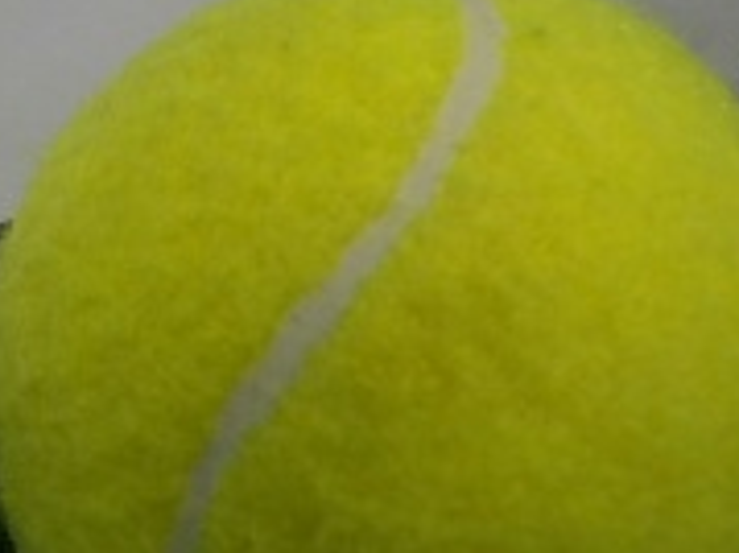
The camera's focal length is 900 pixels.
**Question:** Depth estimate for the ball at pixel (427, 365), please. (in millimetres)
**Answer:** 40mm.

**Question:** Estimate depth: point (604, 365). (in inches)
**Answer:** 1.7in.

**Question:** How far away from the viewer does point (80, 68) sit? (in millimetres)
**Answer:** 231mm.

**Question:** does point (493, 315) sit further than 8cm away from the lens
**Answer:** No.

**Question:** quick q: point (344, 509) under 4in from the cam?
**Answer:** Yes.

